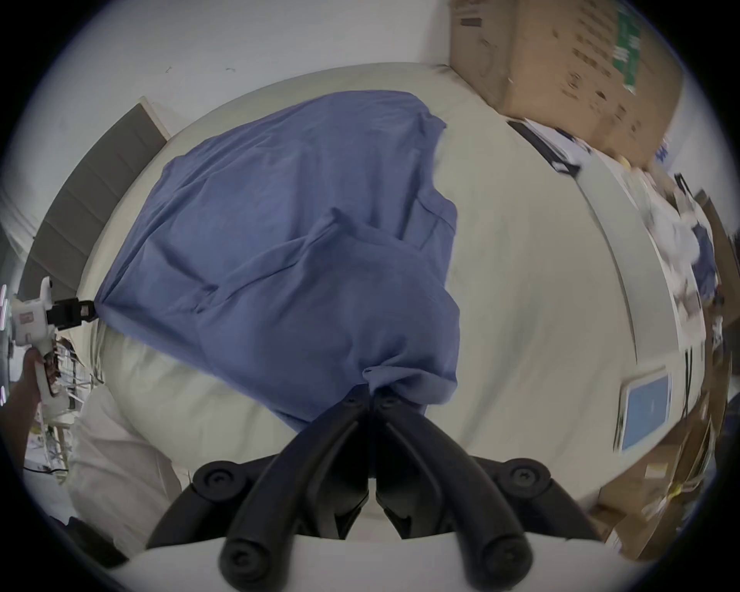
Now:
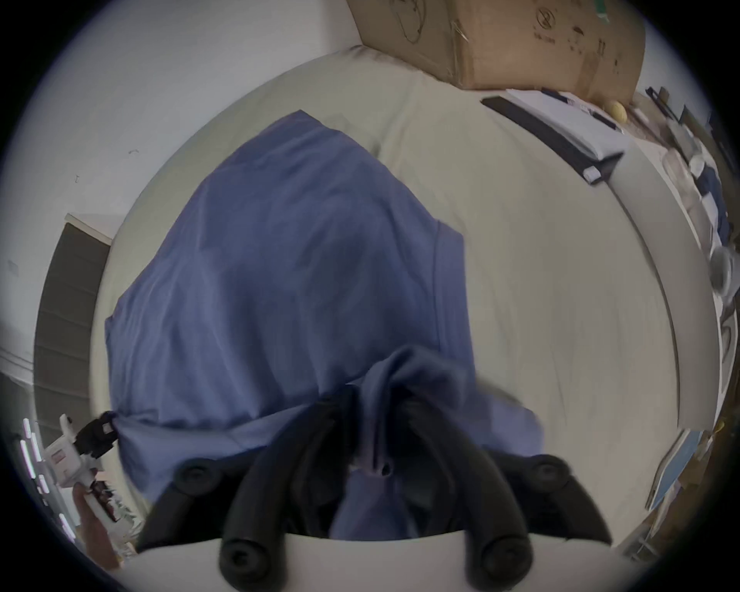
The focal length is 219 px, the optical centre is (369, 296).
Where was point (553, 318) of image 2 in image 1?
[502, 194]
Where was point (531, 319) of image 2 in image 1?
[488, 189]
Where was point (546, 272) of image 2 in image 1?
[503, 179]
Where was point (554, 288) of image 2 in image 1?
[506, 185]
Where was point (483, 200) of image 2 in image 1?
[476, 147]
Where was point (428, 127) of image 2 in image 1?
[462, 117]
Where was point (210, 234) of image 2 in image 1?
[311, 123]
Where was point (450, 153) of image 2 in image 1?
[468, 129]
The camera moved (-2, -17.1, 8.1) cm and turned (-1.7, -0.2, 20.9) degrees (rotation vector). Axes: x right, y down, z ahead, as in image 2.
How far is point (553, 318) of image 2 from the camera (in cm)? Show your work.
In image 1: (502, 194)
Lens distortion: too large to triangulate
Depth ≈ 10.5 cm
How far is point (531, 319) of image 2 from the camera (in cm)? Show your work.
In image 1: (488, 189)
Lens distortion: too large to triangulate
Depth ≈ 10.8 cm
